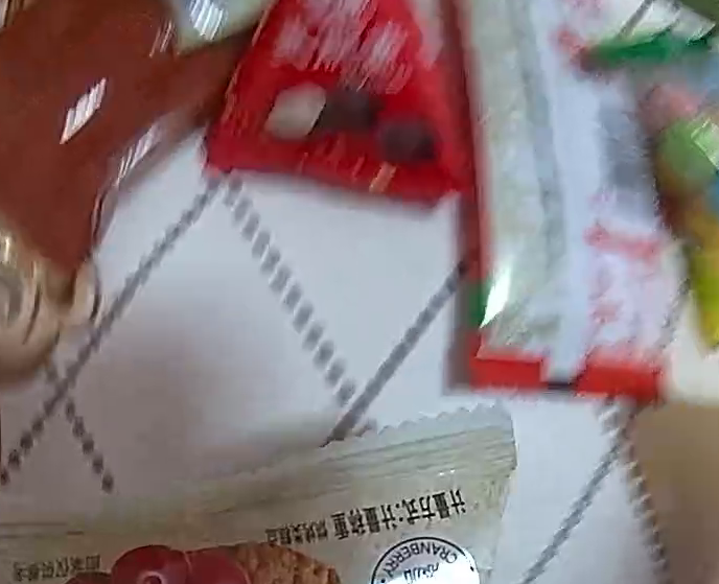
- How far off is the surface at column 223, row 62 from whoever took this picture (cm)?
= 15.8
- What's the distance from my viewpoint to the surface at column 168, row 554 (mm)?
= 76
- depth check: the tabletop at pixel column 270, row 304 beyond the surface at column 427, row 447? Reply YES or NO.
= YES
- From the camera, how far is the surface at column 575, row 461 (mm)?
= 168
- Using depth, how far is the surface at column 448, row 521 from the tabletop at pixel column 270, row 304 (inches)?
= 3.4
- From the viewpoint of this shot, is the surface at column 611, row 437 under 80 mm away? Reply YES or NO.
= NO
